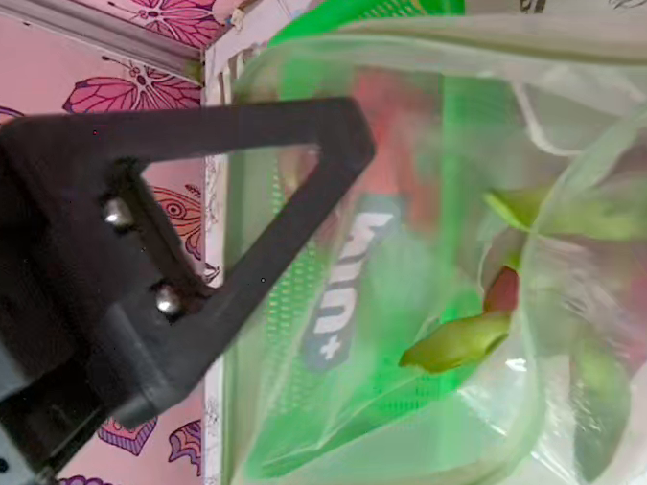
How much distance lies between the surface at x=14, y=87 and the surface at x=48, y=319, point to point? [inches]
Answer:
They're about 32.7 in apart.
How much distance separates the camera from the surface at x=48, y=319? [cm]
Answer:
14.6 cm, roughly.
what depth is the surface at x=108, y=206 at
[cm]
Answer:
Its depth is about 15.4 cm.
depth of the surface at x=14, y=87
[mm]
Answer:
That's 894 mm.
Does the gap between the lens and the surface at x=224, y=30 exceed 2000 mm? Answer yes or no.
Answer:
No.
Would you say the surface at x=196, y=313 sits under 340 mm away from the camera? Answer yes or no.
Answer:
Yes.
